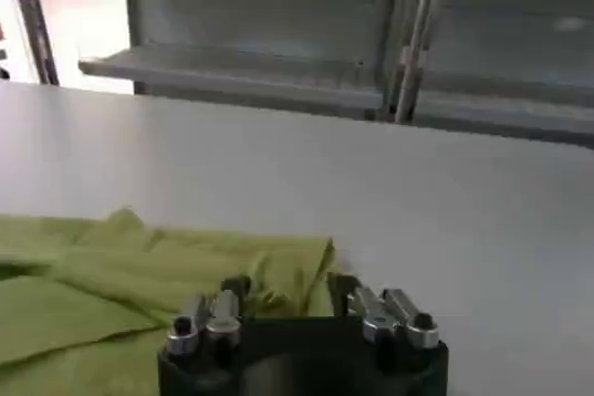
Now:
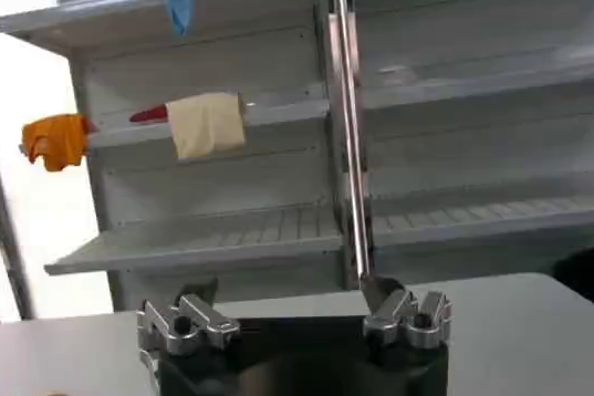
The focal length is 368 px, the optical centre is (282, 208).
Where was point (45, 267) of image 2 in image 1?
[80, 63]
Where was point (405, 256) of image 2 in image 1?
hidden
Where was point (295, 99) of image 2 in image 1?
out of view
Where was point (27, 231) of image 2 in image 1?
[52, 34]
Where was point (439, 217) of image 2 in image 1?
[485, 100]
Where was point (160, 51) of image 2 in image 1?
out of view
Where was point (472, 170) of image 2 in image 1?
[533, 65]
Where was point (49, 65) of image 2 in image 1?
out of view
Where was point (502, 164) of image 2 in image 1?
[569, 64]
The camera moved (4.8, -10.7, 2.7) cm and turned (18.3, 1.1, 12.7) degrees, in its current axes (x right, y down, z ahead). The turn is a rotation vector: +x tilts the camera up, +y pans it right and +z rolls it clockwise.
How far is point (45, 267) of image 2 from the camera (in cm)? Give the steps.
Same point in image 1: (80, 63)
Lens distortion: small
Without the rotation = (80, 63) rotated by (-18.3, -1.1, -12.7) degrees = (68, 231)
Shift in y = 231 - 267 = -36 px
Pixels from centre = 231 - 208 = 23 px
Depth = (focal length * move down - pixels from centre * move ahead) / shift = (368 * (-10.7) - 23 * 2.7) / (-36) = (-3937.6 - 62.1) / (-36) = -3999.7 / (-36) = 111.1 cm
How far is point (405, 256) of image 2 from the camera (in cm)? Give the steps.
Same point in image 1: hidden, so can't triangulate
Estimated depth ≈ 136.7 cm
